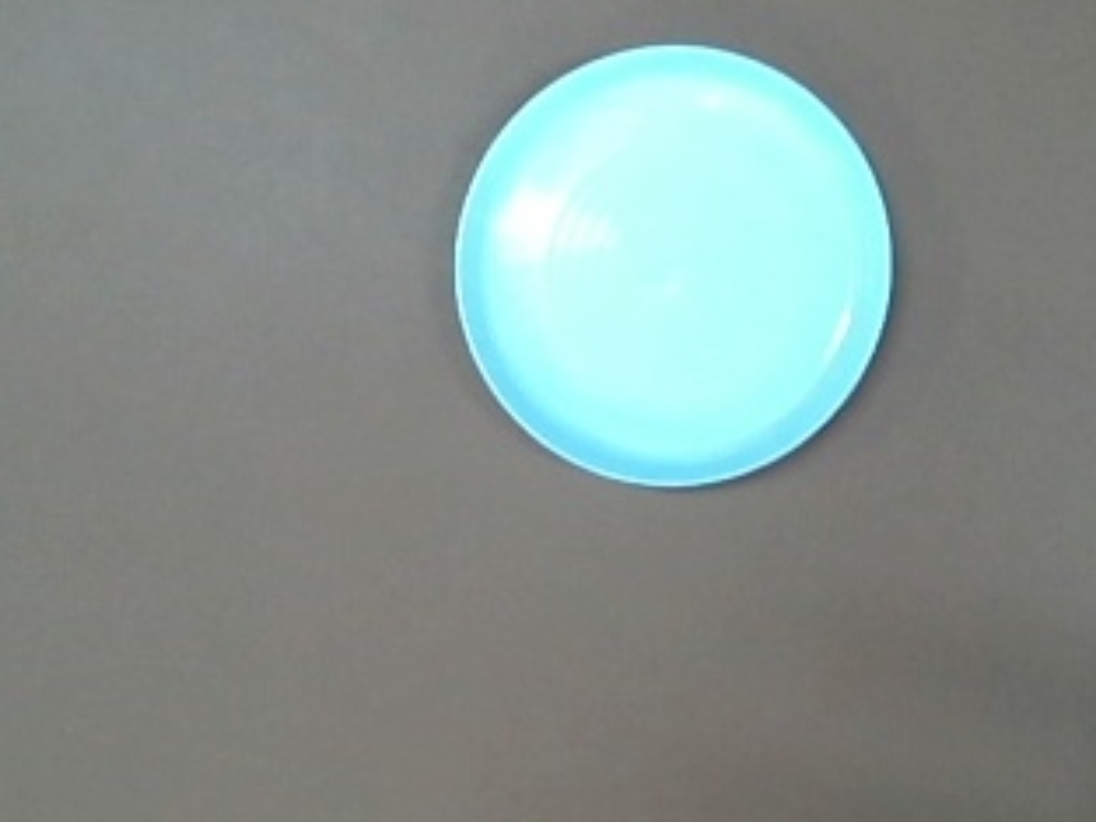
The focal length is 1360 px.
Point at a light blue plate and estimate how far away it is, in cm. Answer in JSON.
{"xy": [674, 225], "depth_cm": 58.7}
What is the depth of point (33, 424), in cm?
61.7
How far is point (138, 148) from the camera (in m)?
0.601
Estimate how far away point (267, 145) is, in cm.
59.8
